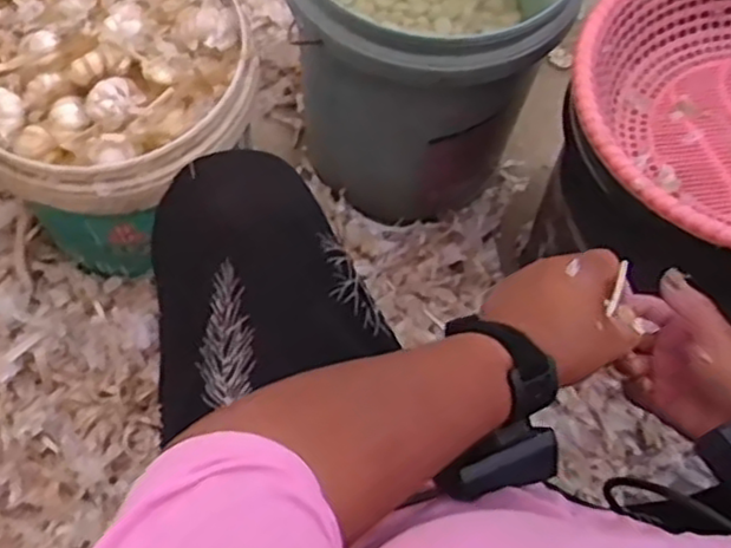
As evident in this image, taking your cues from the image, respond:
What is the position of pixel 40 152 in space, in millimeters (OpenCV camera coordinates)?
(-293, -109, 717)

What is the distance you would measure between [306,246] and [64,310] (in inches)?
18.54

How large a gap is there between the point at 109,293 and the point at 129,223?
0.533 ft

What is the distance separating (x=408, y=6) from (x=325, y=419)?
709 millimetres

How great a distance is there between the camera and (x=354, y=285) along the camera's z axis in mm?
543

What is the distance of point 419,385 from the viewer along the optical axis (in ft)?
1.287

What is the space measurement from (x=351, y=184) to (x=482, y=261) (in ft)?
0.643

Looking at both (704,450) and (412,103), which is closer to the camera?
(704,450)

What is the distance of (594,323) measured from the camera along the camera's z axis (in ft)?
1.586

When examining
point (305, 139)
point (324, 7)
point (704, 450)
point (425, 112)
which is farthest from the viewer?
point (305, 139)

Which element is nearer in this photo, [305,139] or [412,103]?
[412,103]

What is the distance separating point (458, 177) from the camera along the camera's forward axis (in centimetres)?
97.0

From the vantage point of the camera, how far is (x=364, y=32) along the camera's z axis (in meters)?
0.755

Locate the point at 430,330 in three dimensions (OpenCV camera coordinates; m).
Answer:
(0.073, 0.063, 0.949)

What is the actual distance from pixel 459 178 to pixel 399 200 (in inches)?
3.21

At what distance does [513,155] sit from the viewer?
1.138 metres

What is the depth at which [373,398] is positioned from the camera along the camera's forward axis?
37.1 centimetres

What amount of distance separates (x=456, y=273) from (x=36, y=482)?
0.525 m

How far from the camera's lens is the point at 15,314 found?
886 millimetres

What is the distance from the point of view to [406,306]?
3.165 ft

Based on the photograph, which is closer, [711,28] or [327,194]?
[711,28]

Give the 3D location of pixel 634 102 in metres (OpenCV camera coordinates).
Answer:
(0.255, -0.165, 0.786)

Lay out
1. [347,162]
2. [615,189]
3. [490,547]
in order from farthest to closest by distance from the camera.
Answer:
[347,162], [615,189], [490,547]
